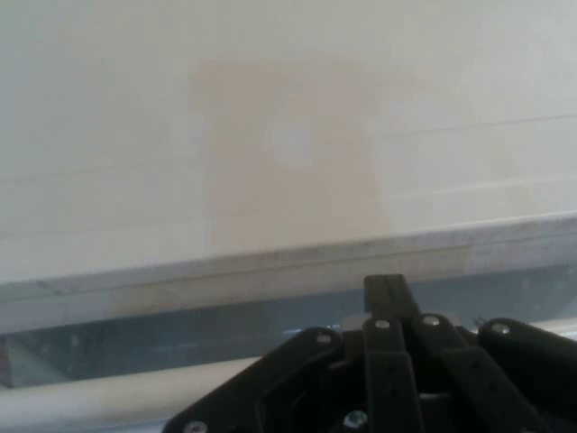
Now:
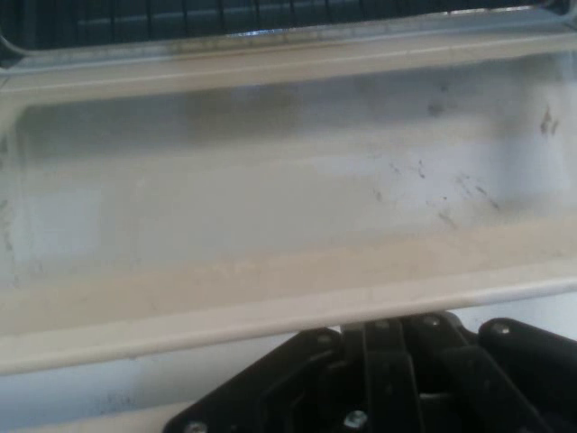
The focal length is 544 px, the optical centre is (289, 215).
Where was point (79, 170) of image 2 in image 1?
out of view
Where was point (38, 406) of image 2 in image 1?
out of view
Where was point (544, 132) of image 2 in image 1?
out of view
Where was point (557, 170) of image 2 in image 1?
out of view
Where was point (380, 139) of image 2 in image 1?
out of view
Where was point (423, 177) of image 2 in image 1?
out of view
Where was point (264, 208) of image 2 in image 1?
out of view
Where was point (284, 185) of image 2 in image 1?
out of view
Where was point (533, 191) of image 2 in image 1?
out of view
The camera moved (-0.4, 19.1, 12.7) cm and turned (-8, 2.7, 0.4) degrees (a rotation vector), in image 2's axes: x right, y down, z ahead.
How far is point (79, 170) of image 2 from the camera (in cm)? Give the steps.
Same point in image 1: out of view, so can't triangulate
Depth ~ 36.8 cm
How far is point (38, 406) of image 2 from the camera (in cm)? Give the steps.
Same point in image 1: out of view, so can't triangulate
Depth ~ 30.9 cm
